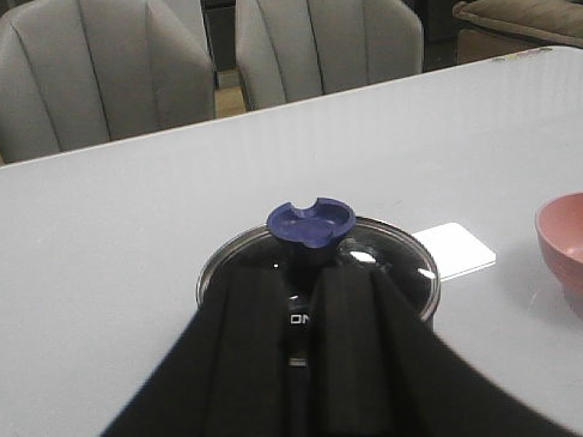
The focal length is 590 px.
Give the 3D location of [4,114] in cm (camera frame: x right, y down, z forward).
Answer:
(-58.1, -21.2, 119.1)

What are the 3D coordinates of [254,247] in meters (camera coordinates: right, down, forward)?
(-0.030, 0.023, 0.476)

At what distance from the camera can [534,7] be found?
1684 mm

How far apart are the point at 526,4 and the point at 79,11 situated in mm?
1261

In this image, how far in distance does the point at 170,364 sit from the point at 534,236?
56.4cm

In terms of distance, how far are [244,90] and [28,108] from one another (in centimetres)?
46.0

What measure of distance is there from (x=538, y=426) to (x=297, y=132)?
82.3 cm

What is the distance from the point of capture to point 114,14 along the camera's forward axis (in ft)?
4.29

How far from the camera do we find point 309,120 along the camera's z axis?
3.010ft

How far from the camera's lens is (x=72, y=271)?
2.030ft

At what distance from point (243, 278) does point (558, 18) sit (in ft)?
5.80

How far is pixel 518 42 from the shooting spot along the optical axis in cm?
171.9

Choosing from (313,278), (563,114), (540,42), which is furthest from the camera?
(540,42)

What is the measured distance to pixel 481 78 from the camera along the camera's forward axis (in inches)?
39.65

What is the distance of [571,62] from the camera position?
1035 millimetres

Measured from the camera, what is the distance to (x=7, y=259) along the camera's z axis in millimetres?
650

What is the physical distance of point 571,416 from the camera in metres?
0.41

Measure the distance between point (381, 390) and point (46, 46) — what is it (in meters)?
1.36

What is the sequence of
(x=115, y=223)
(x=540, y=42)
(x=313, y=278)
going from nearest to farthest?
(x=313, y=278) < (x=115, y=223) < (x=540, y=42)

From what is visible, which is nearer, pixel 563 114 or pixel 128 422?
pixel 128 422

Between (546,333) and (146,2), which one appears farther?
(146,2)

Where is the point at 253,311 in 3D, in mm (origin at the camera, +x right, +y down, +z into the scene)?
(-6, 16, 101)

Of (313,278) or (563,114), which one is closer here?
(313,278)
